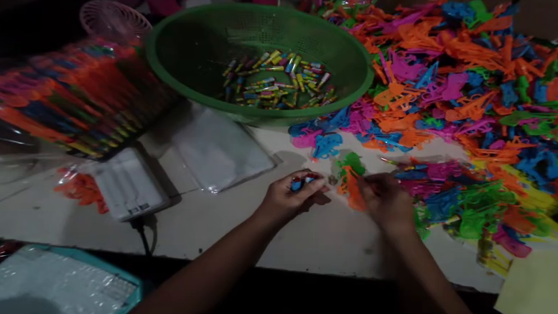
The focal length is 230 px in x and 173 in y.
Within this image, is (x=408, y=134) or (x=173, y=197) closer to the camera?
(x=173, y=197)

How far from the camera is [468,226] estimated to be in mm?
331

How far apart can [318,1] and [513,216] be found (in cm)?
73.9

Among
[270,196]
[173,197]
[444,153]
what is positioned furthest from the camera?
[444,153]

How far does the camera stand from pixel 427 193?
35.2 centimetres

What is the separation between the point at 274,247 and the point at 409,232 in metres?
0.192

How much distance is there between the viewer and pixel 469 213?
13.16 inches

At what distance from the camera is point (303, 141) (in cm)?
43.5

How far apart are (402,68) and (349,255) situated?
44.8 cm

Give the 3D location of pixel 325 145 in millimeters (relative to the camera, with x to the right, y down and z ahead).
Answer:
(92, -28, 427)

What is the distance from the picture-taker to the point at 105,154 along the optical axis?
383 mm

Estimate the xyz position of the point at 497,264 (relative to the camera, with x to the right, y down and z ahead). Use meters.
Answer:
(0.348, 0.226, 0.317)

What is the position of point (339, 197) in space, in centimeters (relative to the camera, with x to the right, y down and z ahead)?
(10.6, 9.3, 38.1)

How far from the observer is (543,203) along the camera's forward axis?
1.198 feet

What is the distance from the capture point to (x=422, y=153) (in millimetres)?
433

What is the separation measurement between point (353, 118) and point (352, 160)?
0.117 meters

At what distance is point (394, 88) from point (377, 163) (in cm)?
18.7

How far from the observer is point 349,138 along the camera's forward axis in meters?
0.453

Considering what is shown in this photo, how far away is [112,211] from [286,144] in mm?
294

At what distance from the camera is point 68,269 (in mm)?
492

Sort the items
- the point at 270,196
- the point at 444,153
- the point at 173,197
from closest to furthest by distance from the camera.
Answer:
1. the point at 270,196
2. the point at 173,197
3. the point at 444,153

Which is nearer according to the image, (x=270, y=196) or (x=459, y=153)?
(x=270, y=196)
